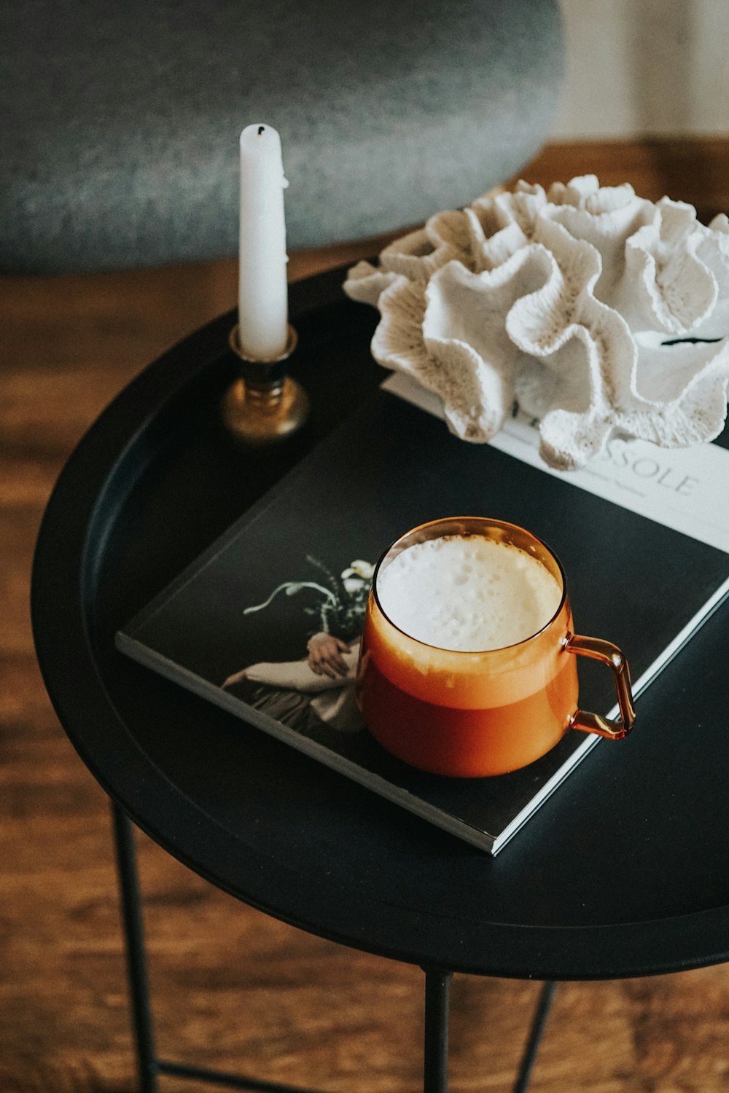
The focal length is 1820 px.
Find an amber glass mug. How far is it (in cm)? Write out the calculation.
Position in the image: (483, 683)
Edges: (359, 672), (630, 688)
Apparent size = √((630 - 359)² + (688 - 672)²) = 271 px
True size ≈ 11.6 cm
Depth = focal length · true size / apparent size = 1820 · 11.6 / 271 = 77.9 cm
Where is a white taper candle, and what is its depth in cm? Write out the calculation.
Position in the image: (262, 245)
Edges: (260, 124), (262, 358)
Apparent size = √((262 - 260)² + (358 - 124)²) = 234 px
True size ≈ 11.8 cm
Depth = focal length · true size / apparent size = 1820 · 11.8 / 234 = 91.8 cm
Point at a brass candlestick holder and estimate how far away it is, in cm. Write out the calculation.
Position in the image: (264, 398)
Edges: (262, 445), (290, 325)
Apparent size = √((290 - 262)² + (445 - 325)²) = 123 px
True size ≈ 6.8 cm
Depth = focal length · true size / apparent size = 1820 · 6.8 / 123 = 100.6 cm
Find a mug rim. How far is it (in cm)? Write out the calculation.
Position in the image: (482, 520)
Edges: (372, 579), (565, 588)
Apparent size = √((565 - 372)² + (588 - 579)²) = 193 px
True size ≈ 8.2 cm
Depth = focal length · true size / apparent size = 1820 · 8.2 / 193 = 77.3 cm
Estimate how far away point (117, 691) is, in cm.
88.0
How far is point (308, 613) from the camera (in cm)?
88.0
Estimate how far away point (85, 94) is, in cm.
130.1
